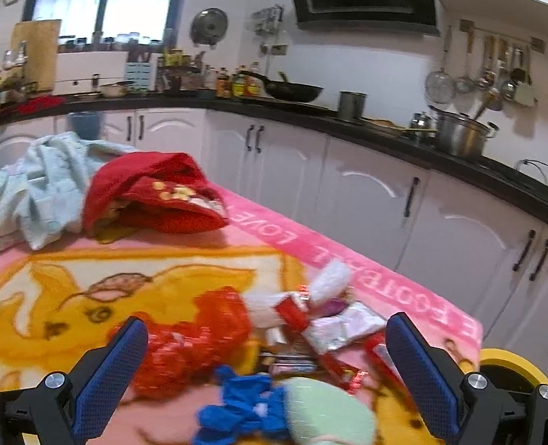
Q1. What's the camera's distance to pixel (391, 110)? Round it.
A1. The depth is 1.32 m.

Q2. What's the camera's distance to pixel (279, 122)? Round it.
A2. The depth is 1.18 m.

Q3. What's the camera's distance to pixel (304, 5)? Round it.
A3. The depth is 1.40 m.

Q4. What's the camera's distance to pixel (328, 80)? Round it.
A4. The depth is 1.55 m.

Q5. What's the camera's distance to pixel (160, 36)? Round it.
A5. The depth is 1.66 m.

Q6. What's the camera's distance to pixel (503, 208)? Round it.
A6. The depth is 0.62 m.

